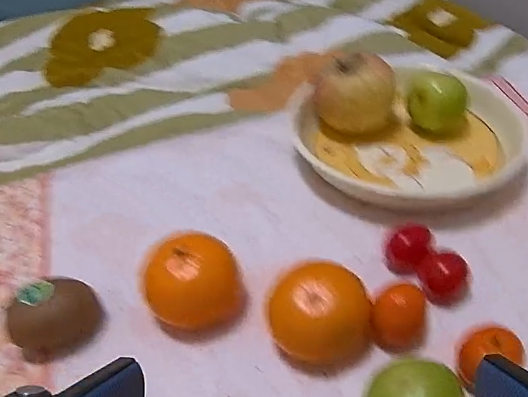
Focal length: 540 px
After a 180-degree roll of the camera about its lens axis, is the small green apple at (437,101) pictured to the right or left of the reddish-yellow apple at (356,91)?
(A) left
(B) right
A
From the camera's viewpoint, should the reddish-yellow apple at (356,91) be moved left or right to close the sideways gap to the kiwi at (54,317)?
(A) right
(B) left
B
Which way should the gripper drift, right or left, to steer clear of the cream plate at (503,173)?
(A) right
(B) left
B
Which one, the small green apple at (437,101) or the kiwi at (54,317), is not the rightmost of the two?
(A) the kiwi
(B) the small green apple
A
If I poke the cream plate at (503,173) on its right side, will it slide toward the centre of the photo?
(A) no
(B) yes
B
